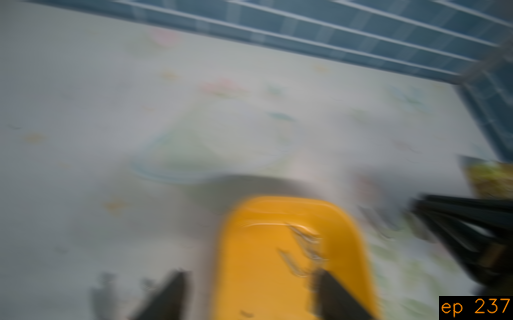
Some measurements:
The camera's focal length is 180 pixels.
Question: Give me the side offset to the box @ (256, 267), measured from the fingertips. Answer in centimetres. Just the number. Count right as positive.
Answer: 0.8

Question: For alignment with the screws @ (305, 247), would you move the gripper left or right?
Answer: right

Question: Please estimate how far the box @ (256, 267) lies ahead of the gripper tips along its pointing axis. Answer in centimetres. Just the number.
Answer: 8.8

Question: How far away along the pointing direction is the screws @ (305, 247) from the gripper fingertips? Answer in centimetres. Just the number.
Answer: 11.4

